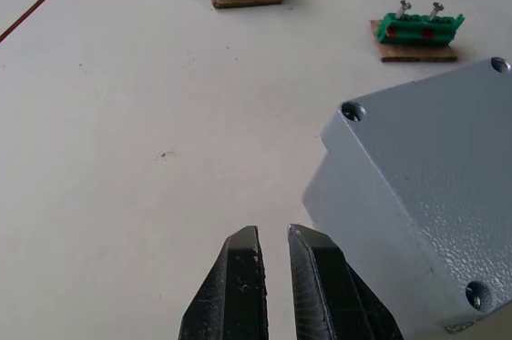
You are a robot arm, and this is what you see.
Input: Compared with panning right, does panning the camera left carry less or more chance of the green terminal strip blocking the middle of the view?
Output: Less.
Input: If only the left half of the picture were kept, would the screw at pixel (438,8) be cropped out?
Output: Yes.
